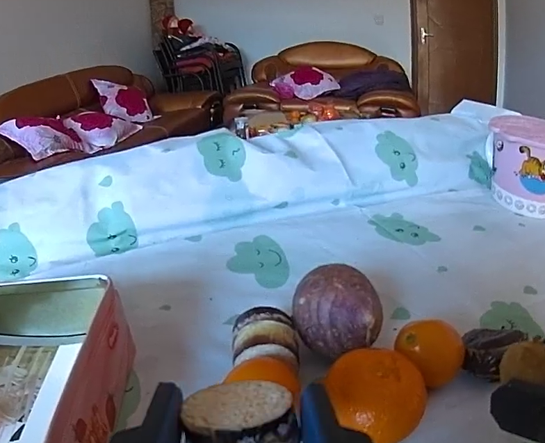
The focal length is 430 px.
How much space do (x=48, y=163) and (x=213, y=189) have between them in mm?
1761

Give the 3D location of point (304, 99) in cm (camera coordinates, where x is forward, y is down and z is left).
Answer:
(321.6, -95.6, -25.2)

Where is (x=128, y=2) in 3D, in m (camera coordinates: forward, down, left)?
(3.602, -2.193, 1.328)

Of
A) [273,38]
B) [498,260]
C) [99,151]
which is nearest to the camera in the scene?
[498,260]

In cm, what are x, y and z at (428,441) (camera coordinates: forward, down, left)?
(16.2, 9.5, -7.2)

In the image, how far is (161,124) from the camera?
9.026ft

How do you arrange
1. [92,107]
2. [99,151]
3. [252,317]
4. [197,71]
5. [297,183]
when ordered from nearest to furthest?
[252,317]
[297,183]
[99,151]
[92,107]
[197,71]

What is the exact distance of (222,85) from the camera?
3724 mm

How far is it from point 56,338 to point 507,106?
174.67 inches

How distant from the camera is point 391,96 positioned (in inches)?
122.22

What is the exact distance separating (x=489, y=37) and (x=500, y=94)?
0.590m

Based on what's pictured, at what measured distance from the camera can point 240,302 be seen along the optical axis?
266 mm

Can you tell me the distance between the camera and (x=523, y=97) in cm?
333.0

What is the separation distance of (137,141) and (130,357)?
92.59 inches

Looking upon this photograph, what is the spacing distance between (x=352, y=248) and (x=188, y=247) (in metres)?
0.128

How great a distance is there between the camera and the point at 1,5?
7.167ft

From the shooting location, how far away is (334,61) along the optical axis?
3.556 metres

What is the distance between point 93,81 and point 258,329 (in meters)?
3.131

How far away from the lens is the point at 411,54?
12.490ft

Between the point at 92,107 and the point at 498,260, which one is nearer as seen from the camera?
the point at 498,260

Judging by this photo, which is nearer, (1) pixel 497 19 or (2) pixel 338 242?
(2) pixel 338 242

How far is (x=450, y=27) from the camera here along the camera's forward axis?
11.873ft
